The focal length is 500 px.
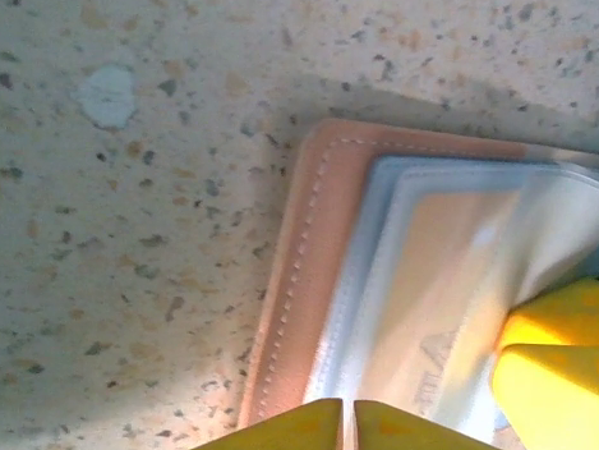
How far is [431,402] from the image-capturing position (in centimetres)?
13.5

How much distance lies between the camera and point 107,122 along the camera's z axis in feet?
0.230

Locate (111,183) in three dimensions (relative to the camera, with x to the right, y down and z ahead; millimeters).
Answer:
(-27, -6, 74)

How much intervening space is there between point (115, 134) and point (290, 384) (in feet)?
0.206

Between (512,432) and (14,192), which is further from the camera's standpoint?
(512,432)

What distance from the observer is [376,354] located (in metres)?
0.113

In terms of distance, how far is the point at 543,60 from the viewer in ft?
0.358

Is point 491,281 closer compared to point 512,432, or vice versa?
point 491,281

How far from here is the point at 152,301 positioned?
0.280ft

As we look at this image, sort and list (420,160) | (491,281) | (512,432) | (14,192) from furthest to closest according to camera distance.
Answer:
(512,432) > (491,281) > (420,160) > (14,192)

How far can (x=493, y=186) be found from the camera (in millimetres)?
111

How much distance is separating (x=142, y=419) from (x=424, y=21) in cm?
9.0

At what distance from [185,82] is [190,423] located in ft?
0.220

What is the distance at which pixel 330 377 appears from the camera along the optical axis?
0.357 ft

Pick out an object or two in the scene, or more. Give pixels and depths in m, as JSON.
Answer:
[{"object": "tan-orange credit card", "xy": [431, 283], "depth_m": 0.113}]

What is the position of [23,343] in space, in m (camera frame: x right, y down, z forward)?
(-0.041, 0.018, 0.077)

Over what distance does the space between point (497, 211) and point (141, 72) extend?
3.34 inches

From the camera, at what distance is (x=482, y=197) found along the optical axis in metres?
0.110
